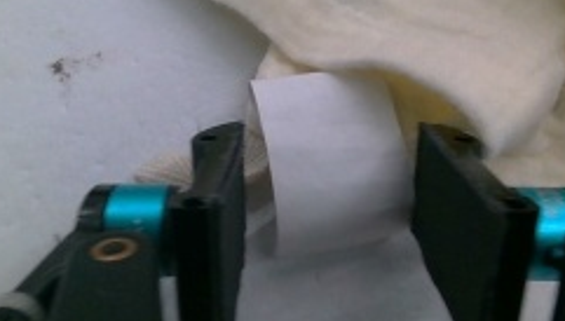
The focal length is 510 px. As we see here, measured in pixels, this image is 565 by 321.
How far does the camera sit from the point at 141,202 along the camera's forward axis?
78 mm

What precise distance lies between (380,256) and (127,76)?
0.076 m

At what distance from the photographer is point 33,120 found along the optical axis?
0.120 meters

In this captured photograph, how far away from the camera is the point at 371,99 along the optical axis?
98 mm

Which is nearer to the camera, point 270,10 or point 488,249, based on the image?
point 488,249

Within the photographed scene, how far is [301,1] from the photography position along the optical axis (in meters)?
0.116

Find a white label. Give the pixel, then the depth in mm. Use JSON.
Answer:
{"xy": [329, 172], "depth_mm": 92}

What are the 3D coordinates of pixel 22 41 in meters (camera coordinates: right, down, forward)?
(-0.067, -0.031, 0.129)

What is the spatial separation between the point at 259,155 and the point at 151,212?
1.11 inches

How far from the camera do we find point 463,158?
0.272ft

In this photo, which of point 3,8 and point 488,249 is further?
point 3,8

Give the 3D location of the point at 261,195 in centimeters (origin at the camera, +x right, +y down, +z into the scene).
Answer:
(-0.4, 0.7, 10.0)

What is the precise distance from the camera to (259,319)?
10.7 cm

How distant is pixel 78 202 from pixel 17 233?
14 mm

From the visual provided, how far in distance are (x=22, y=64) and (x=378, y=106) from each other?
0.295ft

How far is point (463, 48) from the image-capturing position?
0.338ft

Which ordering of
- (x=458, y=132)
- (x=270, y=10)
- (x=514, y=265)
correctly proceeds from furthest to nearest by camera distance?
(x=270, y=10) → (x=458, y=132) → (x=514, y=265)

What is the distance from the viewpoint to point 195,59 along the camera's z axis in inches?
5.22
